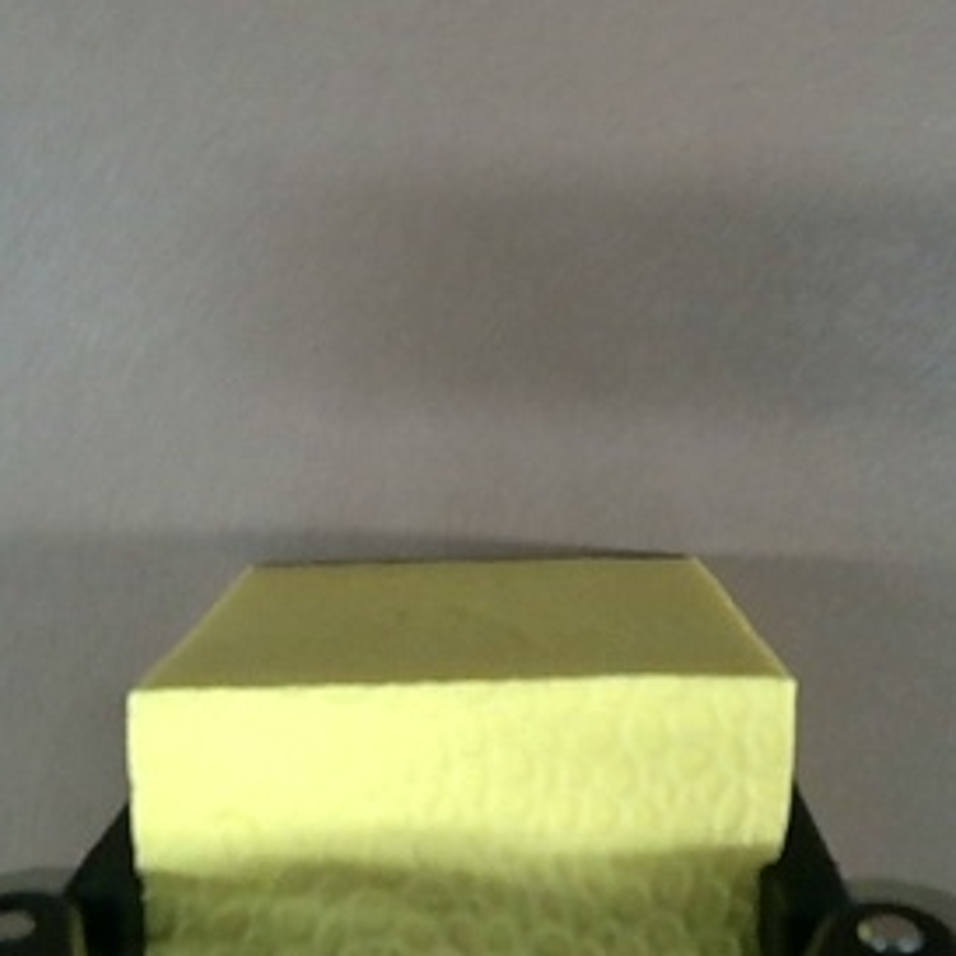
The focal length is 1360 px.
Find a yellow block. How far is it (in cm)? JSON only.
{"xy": [460, 810], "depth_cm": 11.9}
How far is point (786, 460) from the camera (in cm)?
18.6
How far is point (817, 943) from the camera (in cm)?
11.3
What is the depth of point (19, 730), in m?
0.179
